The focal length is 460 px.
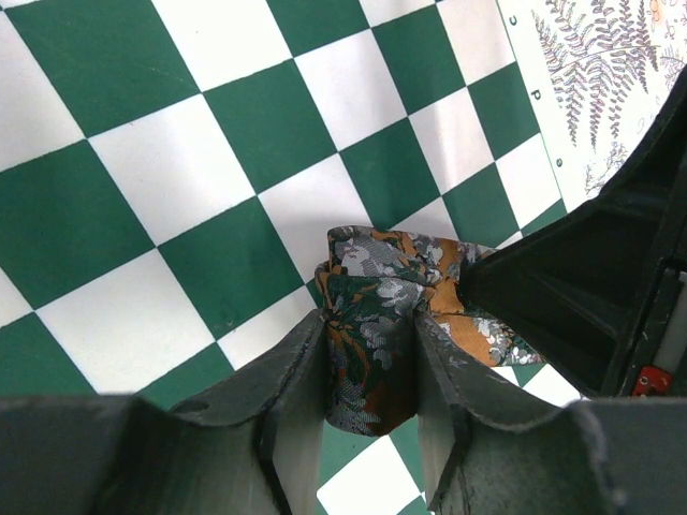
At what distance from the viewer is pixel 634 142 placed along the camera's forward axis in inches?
10.67

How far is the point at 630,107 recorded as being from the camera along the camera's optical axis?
0.268 m

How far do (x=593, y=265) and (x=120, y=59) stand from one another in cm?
16.2

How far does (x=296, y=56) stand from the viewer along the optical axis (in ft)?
0.559

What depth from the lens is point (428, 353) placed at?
102 millimetres

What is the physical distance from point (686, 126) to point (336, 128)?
11.4 cm

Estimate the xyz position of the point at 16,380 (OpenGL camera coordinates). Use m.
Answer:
(-0.092, -0.035, -0.137)

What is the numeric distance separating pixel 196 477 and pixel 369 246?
0.094 m

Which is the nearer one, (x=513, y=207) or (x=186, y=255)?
(x=186, y=255)

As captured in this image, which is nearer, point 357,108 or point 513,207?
point 357,108

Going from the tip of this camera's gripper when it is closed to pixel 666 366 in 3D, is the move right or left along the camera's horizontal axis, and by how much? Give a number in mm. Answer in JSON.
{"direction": "right", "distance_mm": 82}

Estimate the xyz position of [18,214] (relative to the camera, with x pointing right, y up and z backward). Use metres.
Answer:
(-0.091, 0.012, -0.135)

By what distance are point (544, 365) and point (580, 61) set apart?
16.8 centimetres

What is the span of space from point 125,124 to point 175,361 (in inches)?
3.00

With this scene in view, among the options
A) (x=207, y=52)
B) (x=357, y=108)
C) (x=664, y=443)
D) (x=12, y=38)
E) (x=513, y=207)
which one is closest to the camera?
(x=664, y=443)

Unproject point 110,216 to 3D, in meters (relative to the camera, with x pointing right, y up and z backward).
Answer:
(-0.071, 0.013, -0.145)

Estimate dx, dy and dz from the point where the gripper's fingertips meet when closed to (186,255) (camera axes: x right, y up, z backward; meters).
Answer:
(-0.060, 0.021, -0.007)

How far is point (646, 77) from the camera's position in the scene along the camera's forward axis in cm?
27.5

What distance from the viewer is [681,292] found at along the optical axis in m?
0.115

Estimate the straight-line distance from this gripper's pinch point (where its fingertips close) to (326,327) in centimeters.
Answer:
2.5

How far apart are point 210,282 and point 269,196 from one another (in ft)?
0.120

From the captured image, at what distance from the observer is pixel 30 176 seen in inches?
5.36

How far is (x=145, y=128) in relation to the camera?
0.149 meters

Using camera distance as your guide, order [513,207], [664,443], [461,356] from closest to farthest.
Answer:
[664,443] < [461,356] < [513,207]

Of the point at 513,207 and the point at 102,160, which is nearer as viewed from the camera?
the point at 102,160

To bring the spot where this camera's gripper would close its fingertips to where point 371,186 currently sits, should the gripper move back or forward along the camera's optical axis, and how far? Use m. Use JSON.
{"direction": "forward", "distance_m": 0.038}

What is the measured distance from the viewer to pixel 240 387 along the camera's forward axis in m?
0.085
